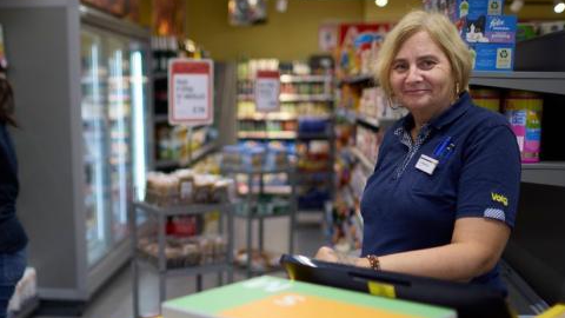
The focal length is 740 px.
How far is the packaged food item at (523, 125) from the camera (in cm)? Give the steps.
Edges: (527, 91), (523, 162)
Actual span ≈ 27.7 cm
Span in pixels = sqrt((527 - 523)^2 + (162 - 91)^2) = 71 px
Distance from the camera = focal length * actual span / span in pixels = 740 * 27.7 / 71 = 288.7 cm
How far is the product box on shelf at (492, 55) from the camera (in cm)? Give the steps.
Edges: (470, 50), (514, 52)
Actual span ≈ 17.8 cm
Span in pixels = sqrt((514 - 470)^2 + (52 - 50)^2) = 44 px
Distance from the camera = focal length * actual span / span in pixels = 740 * 17.8 / 44 = 299.4 cm
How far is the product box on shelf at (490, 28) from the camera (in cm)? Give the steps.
Edges: (458, 28), (517, 28)
Actual span ≈ 23.8 cm
Span in pixels = 517 - 458 = 59 px
Distance from the camera = focal length * actual span / span in pixels = 740 * 23.8 / 59 = 298.5 cm
